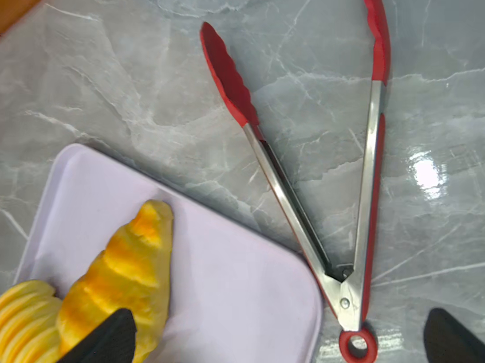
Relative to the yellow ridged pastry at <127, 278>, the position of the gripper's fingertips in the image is lower.
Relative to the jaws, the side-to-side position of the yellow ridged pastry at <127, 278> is 4.4 in to the left.
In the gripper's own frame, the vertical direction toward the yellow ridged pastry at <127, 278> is down.
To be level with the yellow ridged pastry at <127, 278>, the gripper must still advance 3.7 in.
